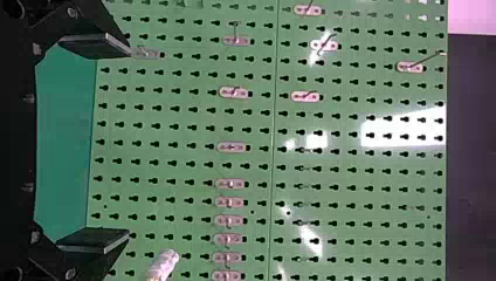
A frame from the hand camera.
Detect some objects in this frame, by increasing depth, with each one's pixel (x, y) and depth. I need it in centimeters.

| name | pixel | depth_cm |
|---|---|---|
| metal pegboard hook | [140, 52] | 69.6 |
| green pegboard | [282, 139] | 69.9 |

